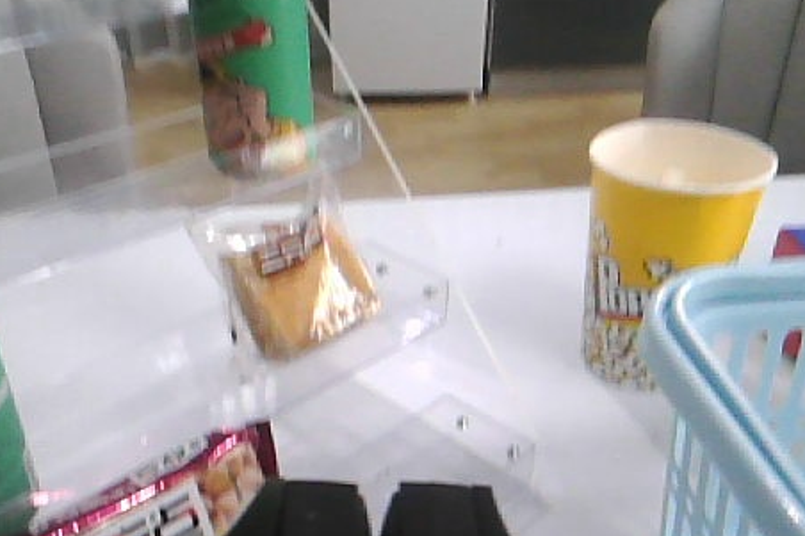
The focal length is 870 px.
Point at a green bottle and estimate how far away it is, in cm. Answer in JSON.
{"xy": [248, 2], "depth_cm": 46.4}
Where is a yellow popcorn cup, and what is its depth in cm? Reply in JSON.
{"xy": [675, 218], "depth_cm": 55.6}
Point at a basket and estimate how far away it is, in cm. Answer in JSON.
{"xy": [798, 369], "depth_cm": 46.3}
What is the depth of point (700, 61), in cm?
161.7
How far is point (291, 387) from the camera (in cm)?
49.0
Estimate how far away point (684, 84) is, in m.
1.624
